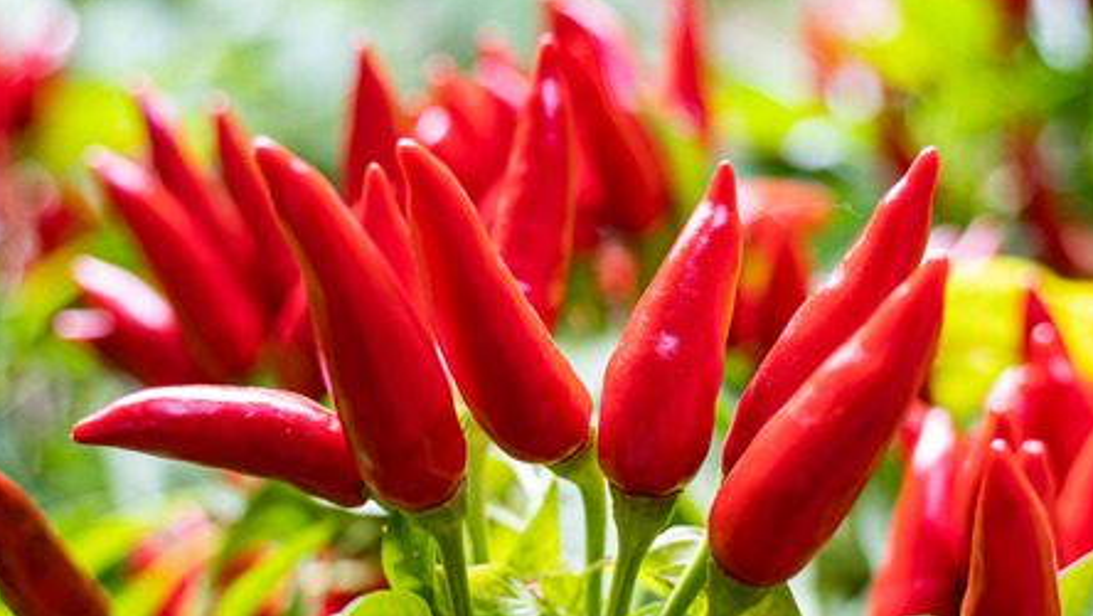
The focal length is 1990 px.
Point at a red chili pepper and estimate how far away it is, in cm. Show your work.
Position in the image: (370, 346)
Opposite edges: (262, 139), (439, 503)
Apparent span = √((439 − 262)² + (503 − 139)²) = 405 px
Physical span ≈ 4.7 cm
Depth = focal length × physical span / apparent span = 1990 × 4.7 / 405 = 23.1 cm
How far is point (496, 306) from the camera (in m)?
0.230
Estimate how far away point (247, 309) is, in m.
0.327
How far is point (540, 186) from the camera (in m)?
0.273
